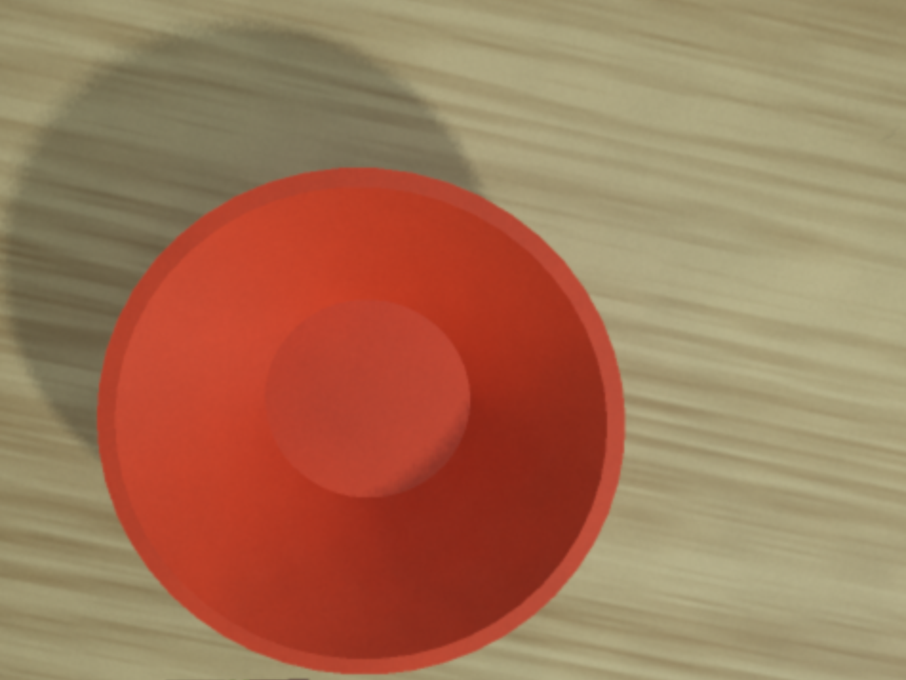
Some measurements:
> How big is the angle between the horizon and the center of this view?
77 deg
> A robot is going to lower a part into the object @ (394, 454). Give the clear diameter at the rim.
4 inches
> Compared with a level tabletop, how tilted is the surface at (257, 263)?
43 deg
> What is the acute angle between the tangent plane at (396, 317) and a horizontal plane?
1 deg
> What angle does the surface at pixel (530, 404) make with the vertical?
47 deg
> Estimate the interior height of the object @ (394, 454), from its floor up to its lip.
1 inch
